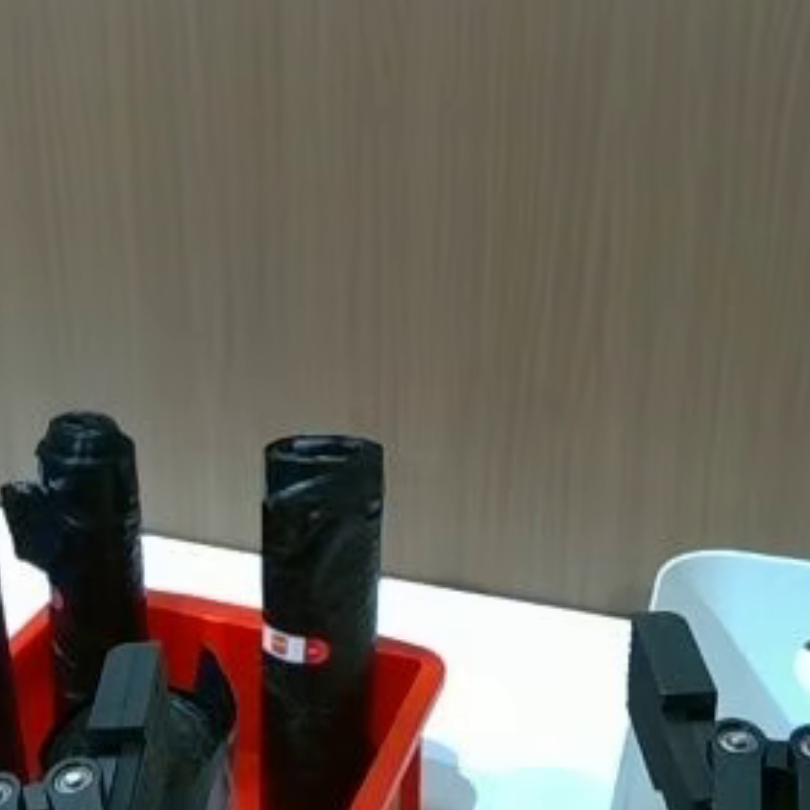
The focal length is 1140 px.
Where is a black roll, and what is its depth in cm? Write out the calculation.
Location: (324, 500)
Opposite edges: (263, 644), (373, 644)
Span in the image = 373 - 263 = 110 px
Real span: about 4.1 cm
Depth = focal length * real span / span in the image = 1140 * 4.1 / 110 = 42.5 cm
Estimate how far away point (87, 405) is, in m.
0.681
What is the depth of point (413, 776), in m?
0.453
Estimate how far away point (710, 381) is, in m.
0.559
